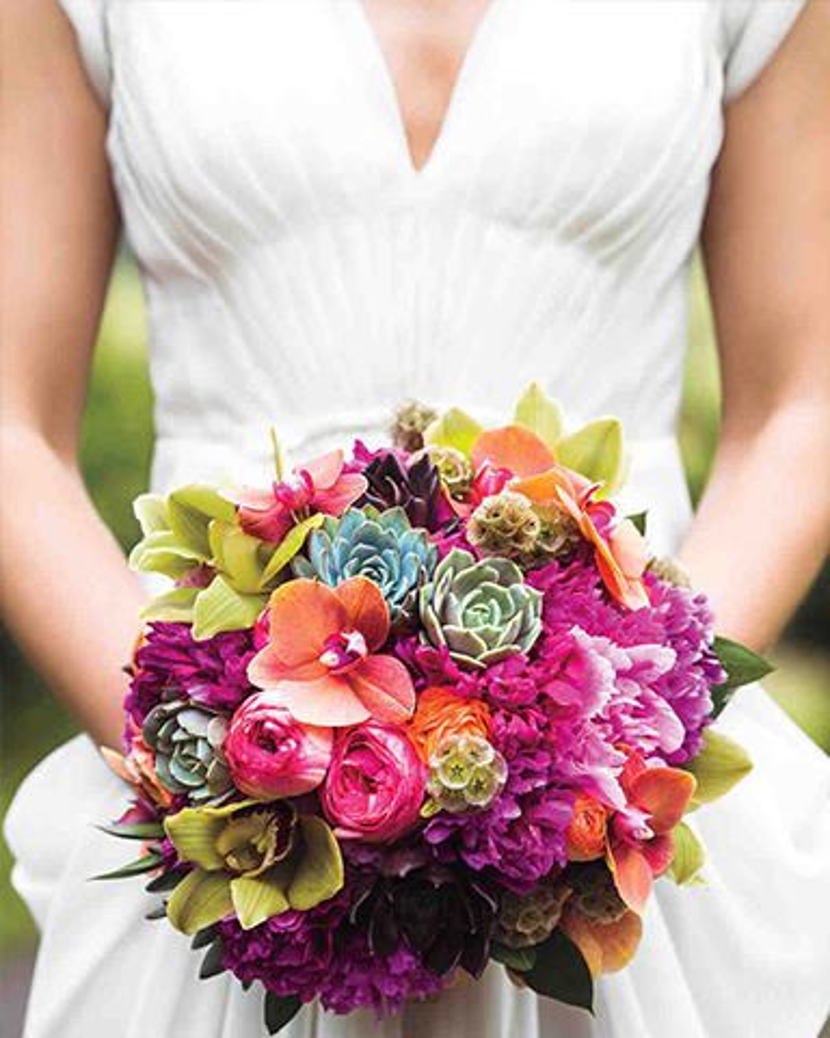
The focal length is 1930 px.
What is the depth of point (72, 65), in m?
1.148
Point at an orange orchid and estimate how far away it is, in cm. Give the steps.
Location: (573, 502)
Opposite edges: (491, 429), (647, 604)
Apparent span = √((647 − 491)² + (604 − 429)²) = 234 px
Physical span ≈ 9.9 cm
Depth = focal length × physical span / apparent span = 1930 × 9.9 / 234 = 81.7 cm
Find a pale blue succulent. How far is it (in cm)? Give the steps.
Location: (372, 556)
Opposite edges: (310, 539), (431, 574)
Apparent span = √((431 − 310)² + (574 − 539)²) = 126 px
Physical span ≈ 5.1 cm
Depth = focal length × physical span / apparent span = 1930 × 5.1 / 126 = 78.1 cm
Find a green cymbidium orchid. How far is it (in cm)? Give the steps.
Location: (550, 429)
Opposite edges: (435, 420), (630, 455)
Apparent span = √((630 − 435)² + (455 − 420)²) = 198 px
Physical span ≈ 8.8 cm
Depth = focal length × physical span / apparent span = 1930 × 8.8 / 198 = 85.8 cm
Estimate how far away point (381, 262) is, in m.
1.121
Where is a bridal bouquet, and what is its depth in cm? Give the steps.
Location: (420, 716)
Opposite edges: (115, 872), (679, 574)
Apparent span = √((679 − 115)² + (872 − 574)²) = 638 px
Physical span ≈ 25.7 cm
Depth = focal length × physical span / apparent span = 1930 × 25.7 / 638 = 77.7 cm
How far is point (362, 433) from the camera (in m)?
1.115
